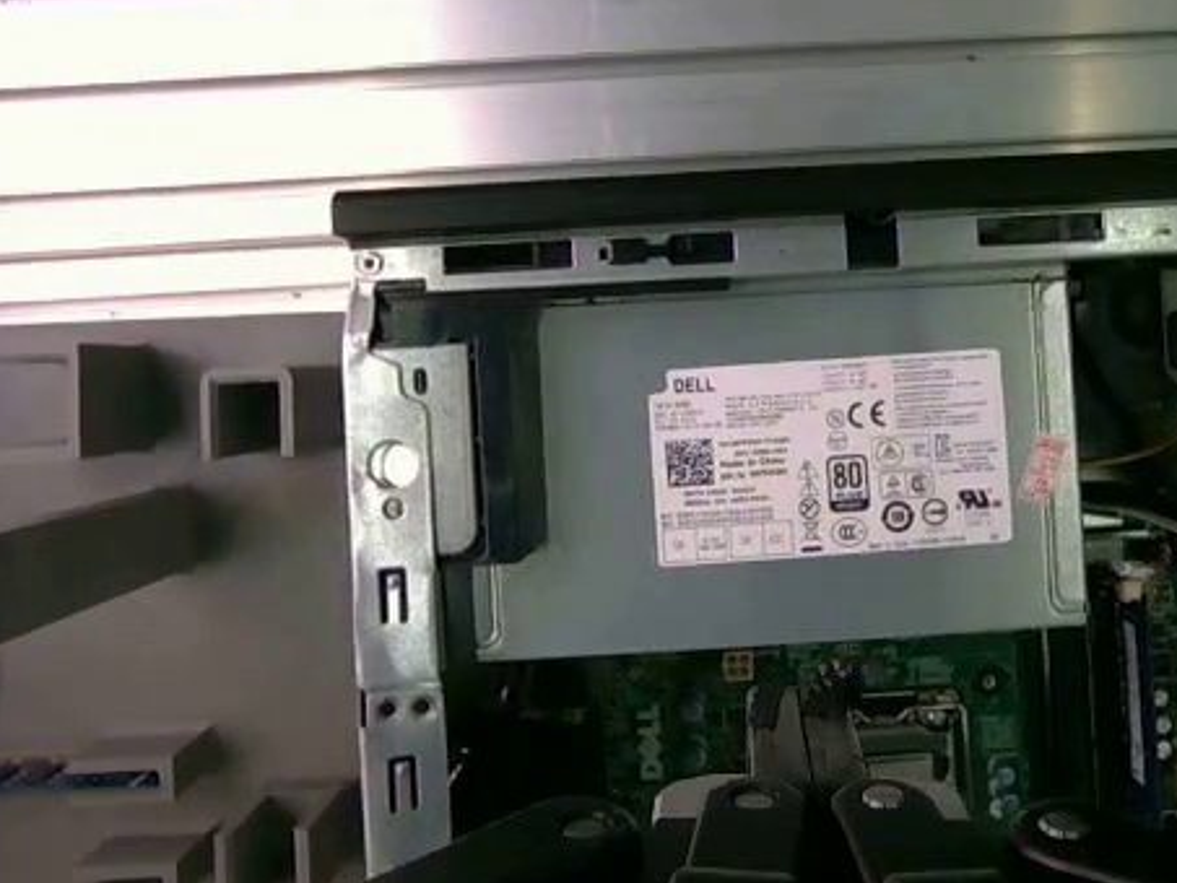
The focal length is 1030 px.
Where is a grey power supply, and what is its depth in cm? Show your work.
Position in the image: (780, 466)
Edges: (547, 481), (1026, 452)
Span in the image = sqrt((1026 - 547)^2 + (481 - 452)^2) = 480 px
Real span ≈ 10.4 cm
Depth = focal length * real span / span in the image = 1030 * 10.4 / 480 = 22.3 cm
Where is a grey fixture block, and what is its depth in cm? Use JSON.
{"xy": [63, 570], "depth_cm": 29.6}
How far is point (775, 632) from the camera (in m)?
0.223
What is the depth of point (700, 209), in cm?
21.4
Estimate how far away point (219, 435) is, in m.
0.335
